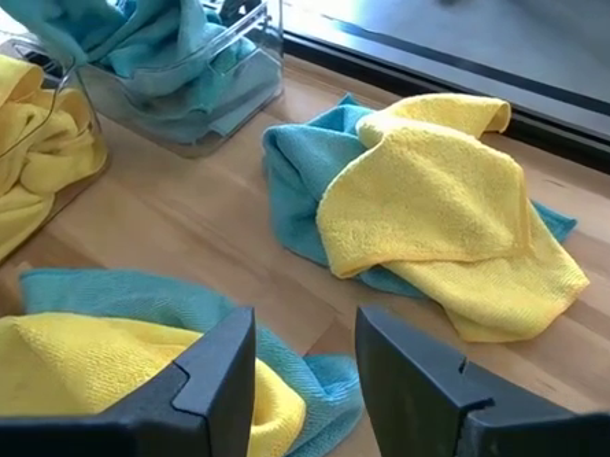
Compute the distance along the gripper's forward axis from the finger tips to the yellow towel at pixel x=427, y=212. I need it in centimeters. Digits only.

19.1

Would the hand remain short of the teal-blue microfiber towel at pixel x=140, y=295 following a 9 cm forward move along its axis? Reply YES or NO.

YES

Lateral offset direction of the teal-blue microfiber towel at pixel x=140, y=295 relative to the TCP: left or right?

left

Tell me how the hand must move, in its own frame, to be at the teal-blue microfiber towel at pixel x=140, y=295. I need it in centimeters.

10.3 to the left, 8.9 down and 19.0 forward

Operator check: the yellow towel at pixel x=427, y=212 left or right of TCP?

right

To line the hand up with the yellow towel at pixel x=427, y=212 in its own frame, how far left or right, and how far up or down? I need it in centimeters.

9.5 to the right and 2.7 down

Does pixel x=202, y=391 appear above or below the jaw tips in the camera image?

below

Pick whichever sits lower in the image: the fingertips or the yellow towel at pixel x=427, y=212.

the fingertips

